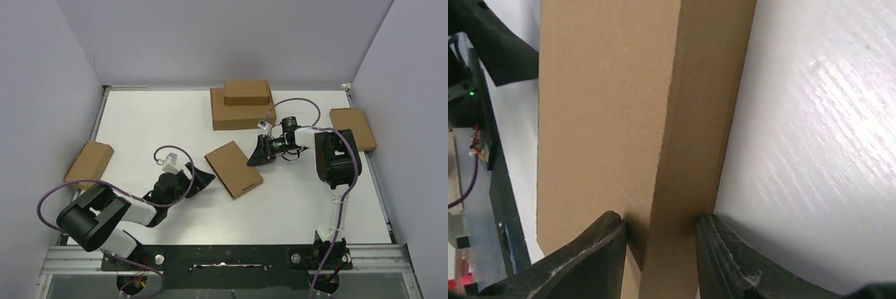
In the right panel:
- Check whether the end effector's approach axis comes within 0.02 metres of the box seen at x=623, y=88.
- No
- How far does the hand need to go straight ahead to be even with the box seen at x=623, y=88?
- 3.3 centimetres
